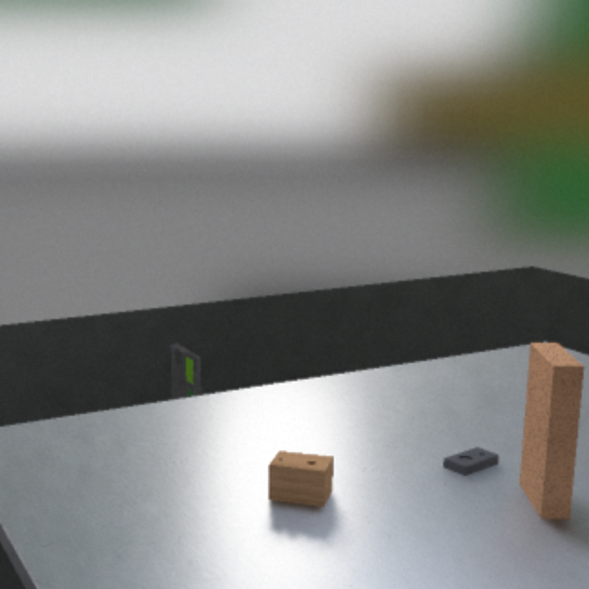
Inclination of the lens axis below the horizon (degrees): 12°
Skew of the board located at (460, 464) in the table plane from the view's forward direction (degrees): 50°
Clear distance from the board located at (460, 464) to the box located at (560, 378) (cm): 5.7 centimetres
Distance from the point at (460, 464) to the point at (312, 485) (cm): 21.8 centimetres
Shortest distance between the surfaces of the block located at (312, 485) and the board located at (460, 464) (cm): 16.7 centimetres
